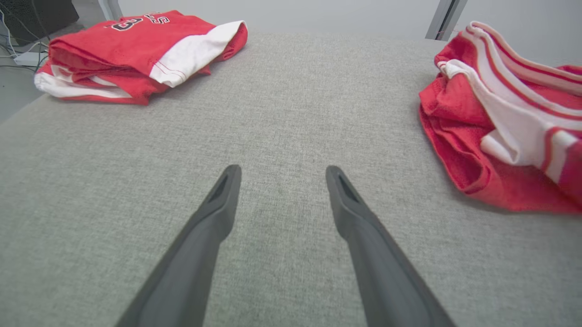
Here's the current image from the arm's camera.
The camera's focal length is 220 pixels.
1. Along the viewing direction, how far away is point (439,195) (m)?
0.142
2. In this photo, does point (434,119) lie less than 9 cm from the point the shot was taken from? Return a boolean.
False
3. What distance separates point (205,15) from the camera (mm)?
713
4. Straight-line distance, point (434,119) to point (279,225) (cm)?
14.7
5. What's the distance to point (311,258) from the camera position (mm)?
121
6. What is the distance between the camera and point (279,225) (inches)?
5.2
